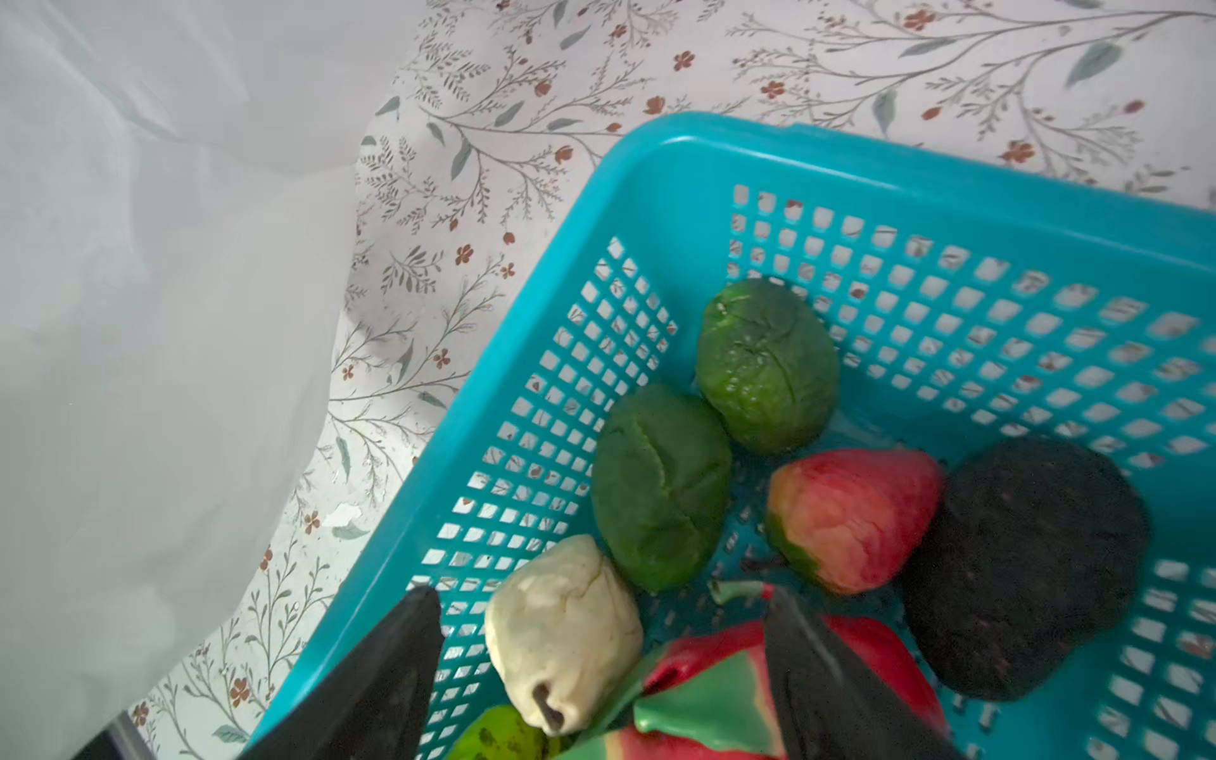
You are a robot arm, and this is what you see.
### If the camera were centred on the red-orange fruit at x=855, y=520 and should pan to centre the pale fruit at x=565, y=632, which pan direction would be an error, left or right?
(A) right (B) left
A

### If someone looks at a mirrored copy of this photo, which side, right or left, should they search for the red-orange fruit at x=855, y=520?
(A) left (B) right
A

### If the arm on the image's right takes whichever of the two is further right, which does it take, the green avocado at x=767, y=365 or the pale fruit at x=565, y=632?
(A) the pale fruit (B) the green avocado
B

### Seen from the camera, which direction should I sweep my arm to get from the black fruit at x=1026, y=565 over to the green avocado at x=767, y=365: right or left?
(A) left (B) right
A

